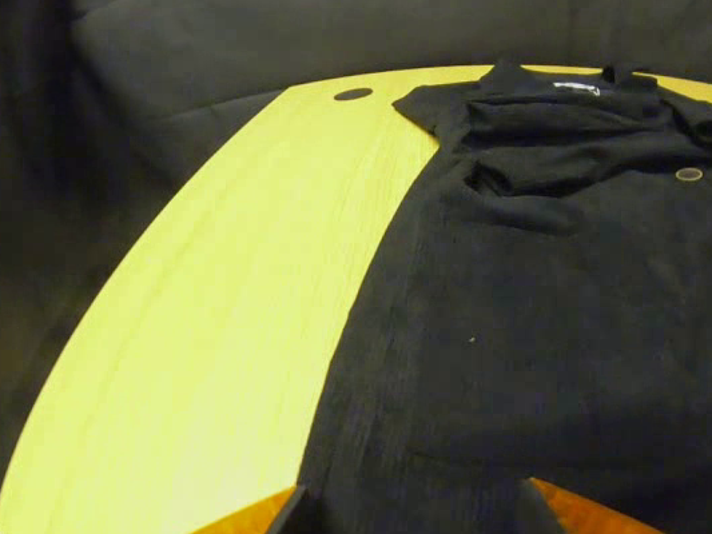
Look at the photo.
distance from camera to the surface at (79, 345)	9.1 inches
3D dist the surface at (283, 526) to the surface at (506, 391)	3.8 inches
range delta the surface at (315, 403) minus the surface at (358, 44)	-18.3 inches
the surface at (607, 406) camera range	4.9 inches
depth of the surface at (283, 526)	4.0 inches
